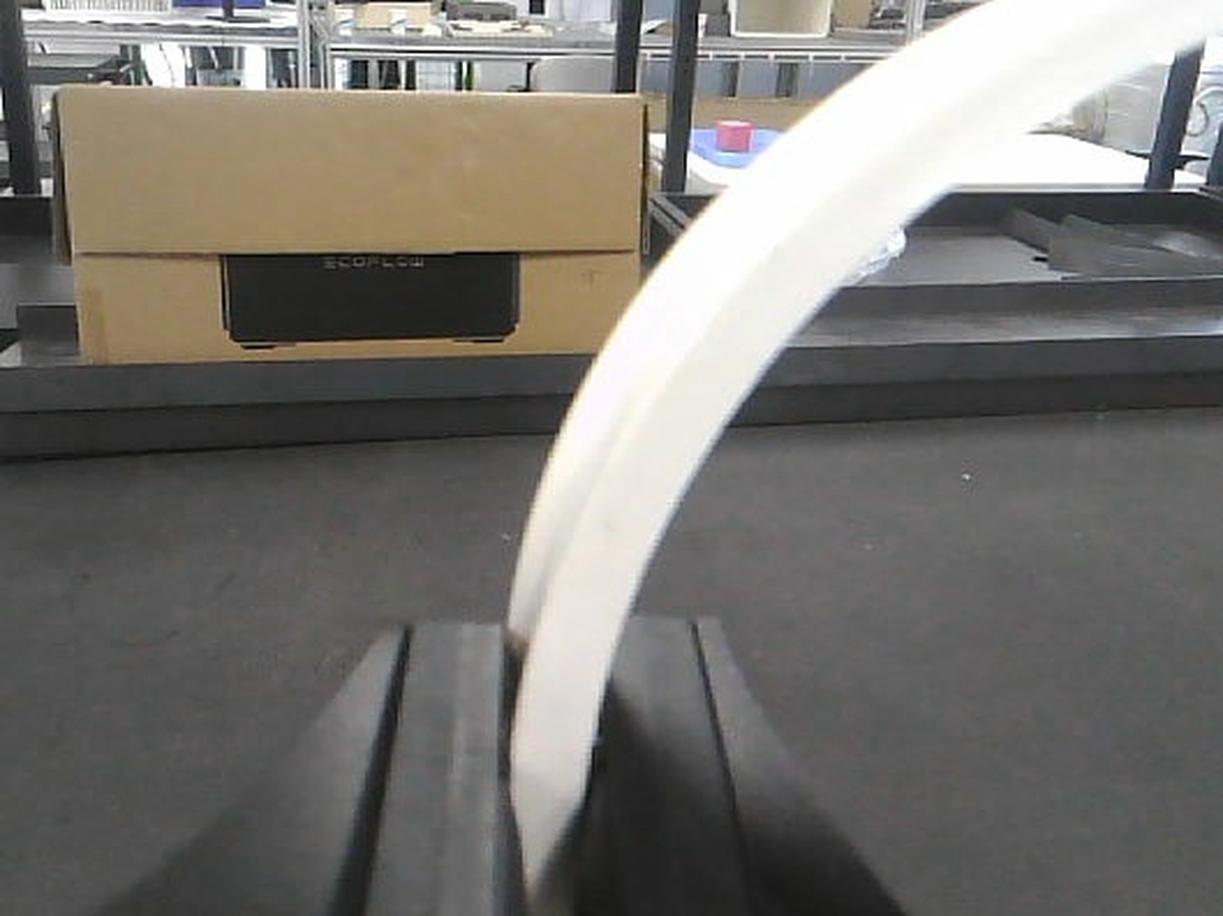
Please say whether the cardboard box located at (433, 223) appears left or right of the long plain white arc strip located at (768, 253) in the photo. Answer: left
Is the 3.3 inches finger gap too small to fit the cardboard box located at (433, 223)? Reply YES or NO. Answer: YES
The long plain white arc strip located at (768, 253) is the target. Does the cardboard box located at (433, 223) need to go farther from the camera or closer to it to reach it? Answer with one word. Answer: closer
